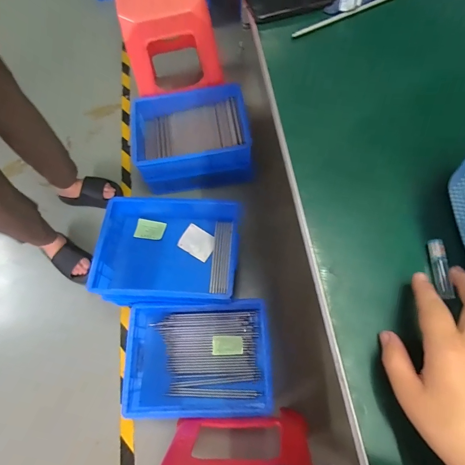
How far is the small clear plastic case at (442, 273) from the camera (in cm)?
30.2
